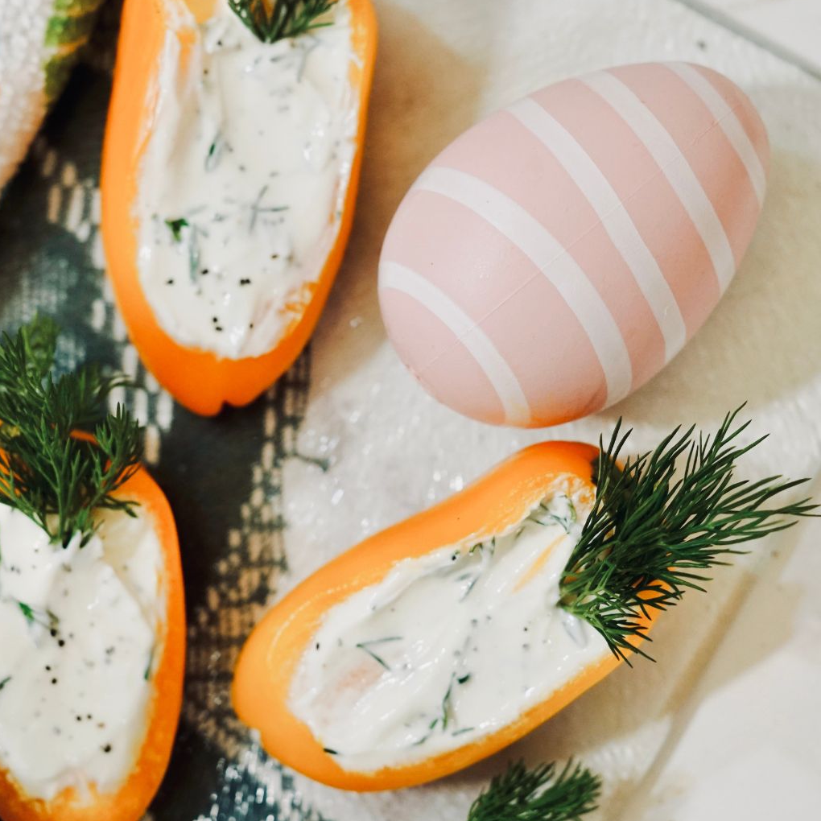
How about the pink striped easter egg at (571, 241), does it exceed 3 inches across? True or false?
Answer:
False
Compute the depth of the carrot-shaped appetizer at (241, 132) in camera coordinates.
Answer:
9.0 inches
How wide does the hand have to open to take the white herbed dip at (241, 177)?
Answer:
1.1 inches
